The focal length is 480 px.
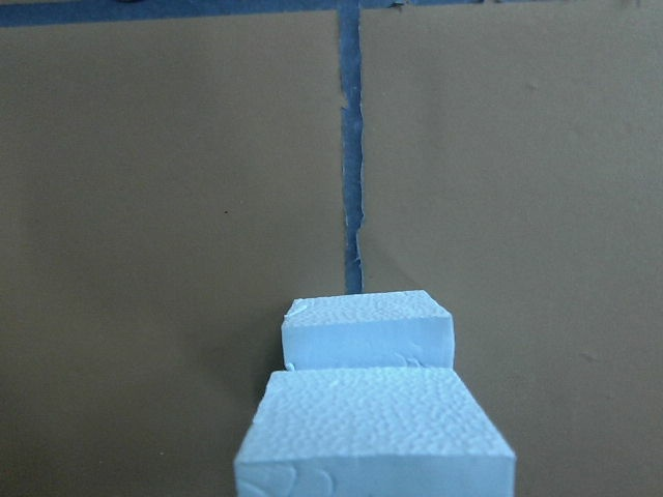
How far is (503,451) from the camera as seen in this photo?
0.355 feet

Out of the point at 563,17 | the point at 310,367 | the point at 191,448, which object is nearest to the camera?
the point at 310,367

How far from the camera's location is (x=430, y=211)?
8.64 inches

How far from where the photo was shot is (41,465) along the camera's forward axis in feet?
0.766

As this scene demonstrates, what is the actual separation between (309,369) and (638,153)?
175 mm

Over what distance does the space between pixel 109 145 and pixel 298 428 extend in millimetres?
164

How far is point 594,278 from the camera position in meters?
0.221

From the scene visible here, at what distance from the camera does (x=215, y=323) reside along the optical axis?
226 mm

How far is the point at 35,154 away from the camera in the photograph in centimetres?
22.0

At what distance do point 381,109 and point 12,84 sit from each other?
6.61 inches

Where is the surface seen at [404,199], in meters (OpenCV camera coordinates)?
(0.033, -0.024, 0.219)

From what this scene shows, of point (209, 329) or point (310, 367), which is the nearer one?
point (310, 367)

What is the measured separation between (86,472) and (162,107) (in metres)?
0.179

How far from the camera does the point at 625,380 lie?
22.5 centimetres

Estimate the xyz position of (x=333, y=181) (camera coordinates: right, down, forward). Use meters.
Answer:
(0.000, -0.032, 0.219)

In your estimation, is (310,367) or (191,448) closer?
(310,367)

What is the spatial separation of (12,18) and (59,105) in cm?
4.4

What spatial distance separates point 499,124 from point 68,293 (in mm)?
213

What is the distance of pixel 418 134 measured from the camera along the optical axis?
216 mm

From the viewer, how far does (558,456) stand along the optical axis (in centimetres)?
22.9

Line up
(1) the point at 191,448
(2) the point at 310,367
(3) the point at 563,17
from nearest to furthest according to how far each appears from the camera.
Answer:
(2) the point at 310,367
(3) the point at 563,17
(1) the point at 191,448

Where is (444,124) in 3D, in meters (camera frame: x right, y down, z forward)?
(0.051, -0.057, 0.216)
